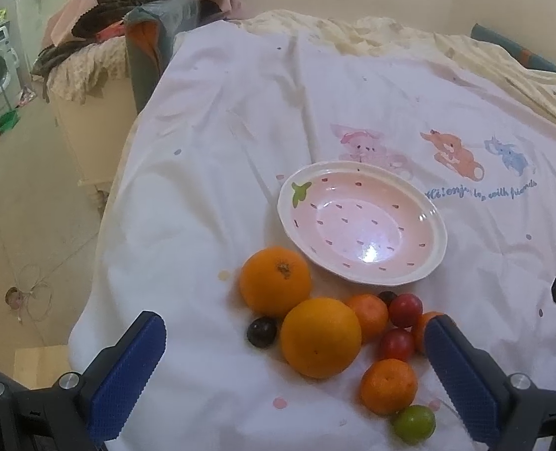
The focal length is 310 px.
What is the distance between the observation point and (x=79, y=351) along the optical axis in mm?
223

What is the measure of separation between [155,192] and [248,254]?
13.8 cm

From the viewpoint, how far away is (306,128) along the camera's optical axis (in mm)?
465

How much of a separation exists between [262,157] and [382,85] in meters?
0.42

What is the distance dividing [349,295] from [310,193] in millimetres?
144

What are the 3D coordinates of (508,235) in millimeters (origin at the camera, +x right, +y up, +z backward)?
(327, -13, -345)

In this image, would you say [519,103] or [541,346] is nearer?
[541,346]

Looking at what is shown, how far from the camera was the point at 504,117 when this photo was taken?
0.63 metres

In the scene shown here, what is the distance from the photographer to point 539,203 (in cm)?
38.2

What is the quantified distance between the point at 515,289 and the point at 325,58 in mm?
689

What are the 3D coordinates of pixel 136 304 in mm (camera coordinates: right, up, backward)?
(-123, -67, -240)

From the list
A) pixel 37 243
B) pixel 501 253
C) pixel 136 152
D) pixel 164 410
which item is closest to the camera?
pixel 164 410

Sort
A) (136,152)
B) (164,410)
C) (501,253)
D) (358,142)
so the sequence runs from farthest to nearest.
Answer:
1. (358,142)
2. (136,152)
3. (501,253)
4. (164,410)

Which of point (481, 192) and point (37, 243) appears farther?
point (37, 243)

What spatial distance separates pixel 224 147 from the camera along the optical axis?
40.8cm

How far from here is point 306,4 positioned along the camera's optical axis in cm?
131.5

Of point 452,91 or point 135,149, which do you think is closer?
point 135,149

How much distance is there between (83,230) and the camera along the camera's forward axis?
0.94 metres

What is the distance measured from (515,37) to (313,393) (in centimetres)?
189.1

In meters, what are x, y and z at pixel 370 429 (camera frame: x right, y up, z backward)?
(0.066, -0.151, -0.181)

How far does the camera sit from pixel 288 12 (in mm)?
911

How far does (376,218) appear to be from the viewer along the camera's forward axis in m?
0.36

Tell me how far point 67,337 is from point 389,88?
3.507 feet
